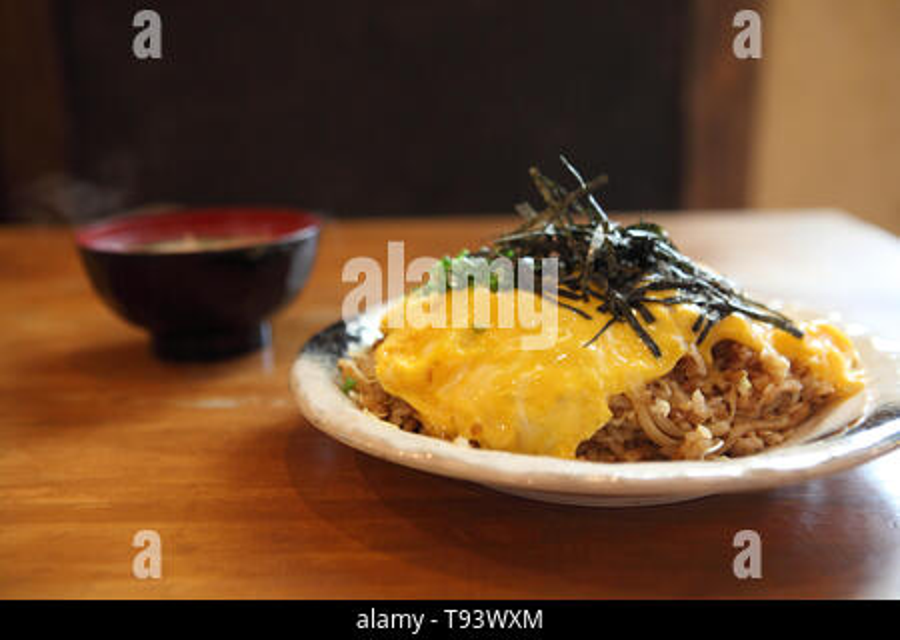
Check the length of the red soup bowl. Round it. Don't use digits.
four inches

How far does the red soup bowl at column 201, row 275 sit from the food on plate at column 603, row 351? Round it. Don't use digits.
nine inches

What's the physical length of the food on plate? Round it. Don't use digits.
eight inches

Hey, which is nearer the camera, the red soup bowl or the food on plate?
the food on plate

